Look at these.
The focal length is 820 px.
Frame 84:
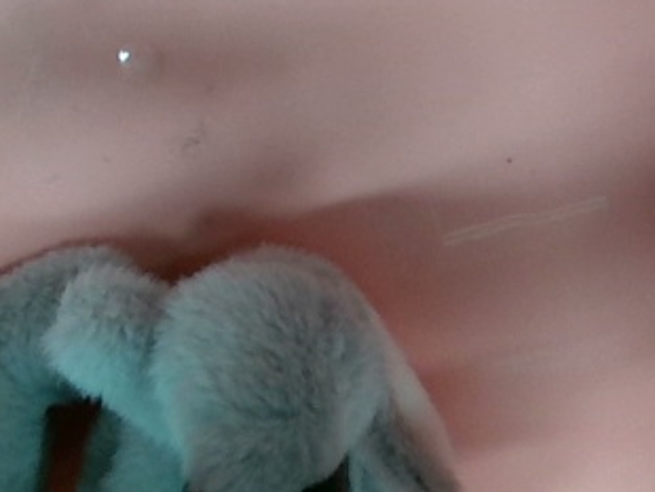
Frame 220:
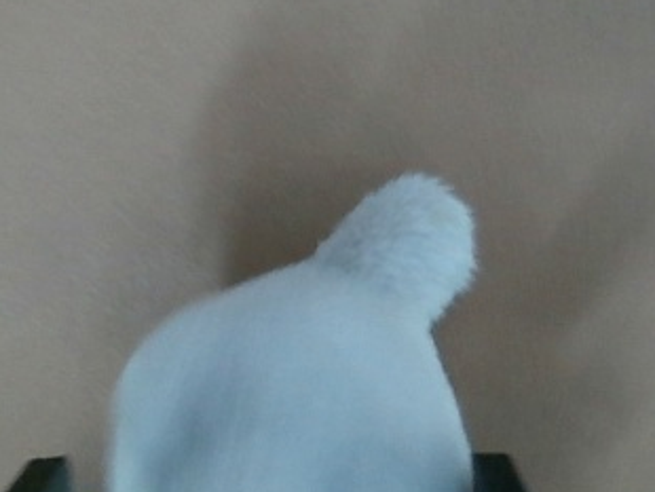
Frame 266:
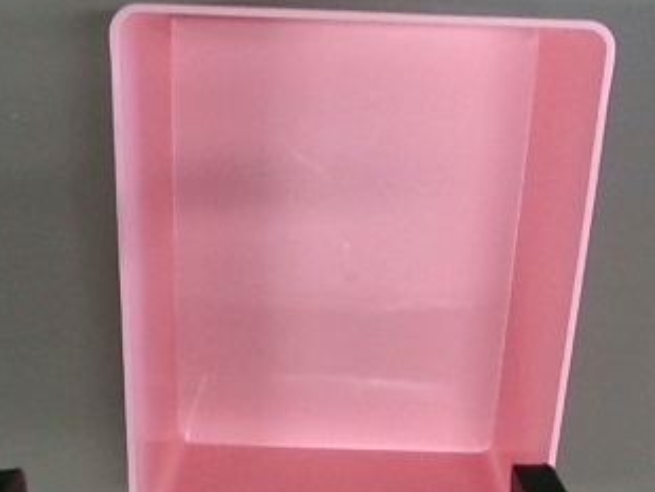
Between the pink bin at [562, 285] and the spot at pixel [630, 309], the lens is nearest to the pink bin at [562, 285].
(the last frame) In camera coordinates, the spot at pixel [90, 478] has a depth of 600 mm.
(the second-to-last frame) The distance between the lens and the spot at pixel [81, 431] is 218 mm.
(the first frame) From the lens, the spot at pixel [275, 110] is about 172 mm away.
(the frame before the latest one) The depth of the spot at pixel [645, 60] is 180 mm.
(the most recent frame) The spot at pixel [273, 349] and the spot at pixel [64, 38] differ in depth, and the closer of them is the spot at pixel [64, 38].
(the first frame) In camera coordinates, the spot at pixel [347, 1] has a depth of 161 mm.
